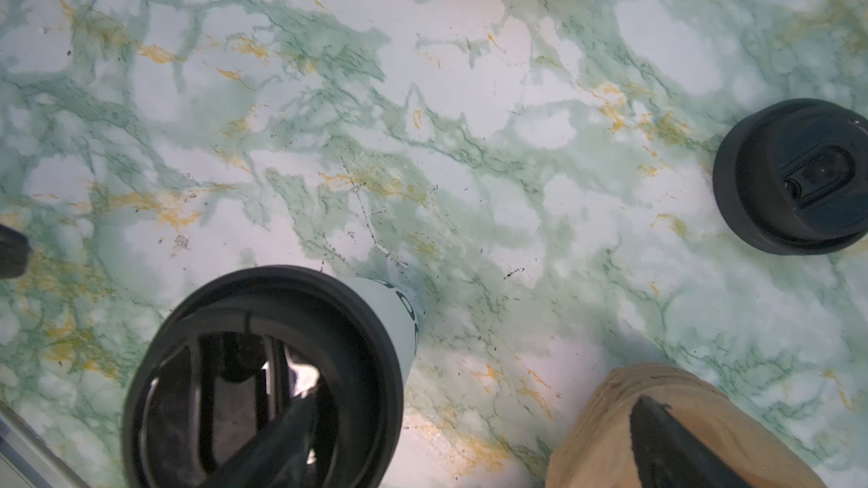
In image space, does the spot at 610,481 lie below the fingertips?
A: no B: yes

B

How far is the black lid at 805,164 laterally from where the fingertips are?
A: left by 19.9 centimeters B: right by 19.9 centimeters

B

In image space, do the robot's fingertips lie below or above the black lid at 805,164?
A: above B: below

B

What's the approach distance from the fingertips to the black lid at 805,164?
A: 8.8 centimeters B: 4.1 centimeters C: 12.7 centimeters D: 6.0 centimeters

C

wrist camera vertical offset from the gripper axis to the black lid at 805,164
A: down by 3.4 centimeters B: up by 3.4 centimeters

B

